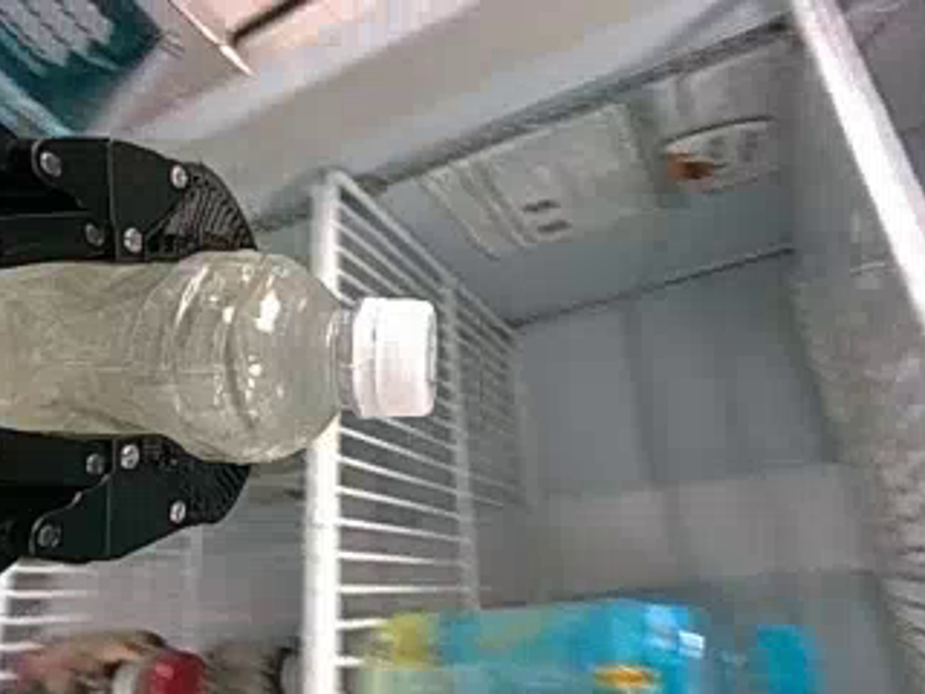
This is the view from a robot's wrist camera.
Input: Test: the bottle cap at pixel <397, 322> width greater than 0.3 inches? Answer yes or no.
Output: Yes
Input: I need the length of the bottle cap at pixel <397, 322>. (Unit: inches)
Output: The longest measurement of the bottle cap at pixel <397, 322> is around 1.1 inches.
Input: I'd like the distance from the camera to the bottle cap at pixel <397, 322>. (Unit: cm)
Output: The bottle cap at pixel <397, 322> has a depth from the camera of 15.3 centimetres.
